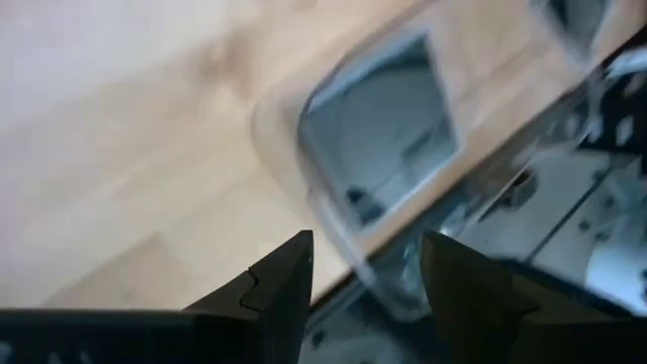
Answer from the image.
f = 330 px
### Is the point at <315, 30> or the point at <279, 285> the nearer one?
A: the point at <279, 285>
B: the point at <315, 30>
A

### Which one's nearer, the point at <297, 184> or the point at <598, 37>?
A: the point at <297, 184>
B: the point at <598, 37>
A

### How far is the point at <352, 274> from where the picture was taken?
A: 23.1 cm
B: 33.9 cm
B

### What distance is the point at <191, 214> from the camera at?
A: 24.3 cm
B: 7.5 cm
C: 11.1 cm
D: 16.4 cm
A

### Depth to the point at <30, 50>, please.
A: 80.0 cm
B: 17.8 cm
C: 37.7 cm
B

